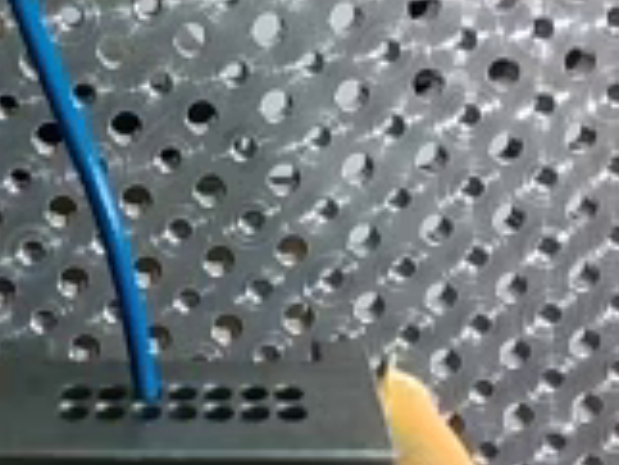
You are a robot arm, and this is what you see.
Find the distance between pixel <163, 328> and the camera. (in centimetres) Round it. 32
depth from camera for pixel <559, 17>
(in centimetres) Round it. 31
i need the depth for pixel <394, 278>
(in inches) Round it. 13
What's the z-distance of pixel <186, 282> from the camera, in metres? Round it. 0.31
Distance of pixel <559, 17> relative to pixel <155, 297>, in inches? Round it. 5
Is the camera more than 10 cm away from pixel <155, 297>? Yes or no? Yes
